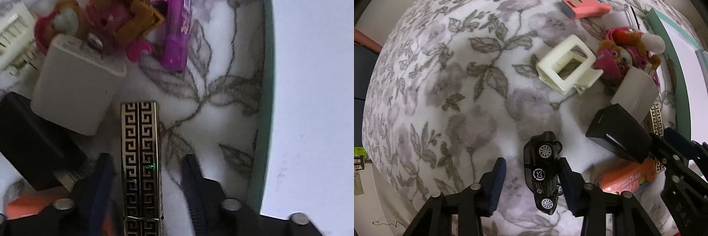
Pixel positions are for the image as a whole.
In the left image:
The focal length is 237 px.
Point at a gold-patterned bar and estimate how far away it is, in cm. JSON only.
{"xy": [141, 169], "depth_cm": 12.1}
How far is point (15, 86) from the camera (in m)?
0.163
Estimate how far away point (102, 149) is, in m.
0.142
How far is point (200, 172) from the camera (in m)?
0.100
